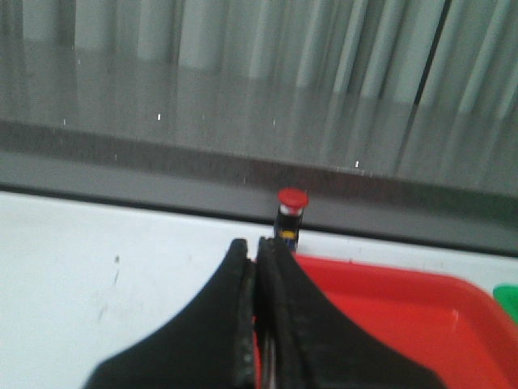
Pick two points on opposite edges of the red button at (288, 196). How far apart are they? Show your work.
Actual span ≈ 3.7 cm
Edge pixels: (277, 195), (308, 200)
Span in the image = √((308 - 277)² + (200 - 195)²) = 31 px
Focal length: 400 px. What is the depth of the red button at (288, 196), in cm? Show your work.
Depth = focal length · actual span / span in the image = 400 · 3.7 / 31 = 47.7 cm
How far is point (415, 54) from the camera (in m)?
1.106
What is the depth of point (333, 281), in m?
0.433
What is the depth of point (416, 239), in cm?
57.5
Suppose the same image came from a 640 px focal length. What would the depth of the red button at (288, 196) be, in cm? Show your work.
Depth = focal length · actual span / span in the image = 640 · 3.7 / 31 = 76.4 cm
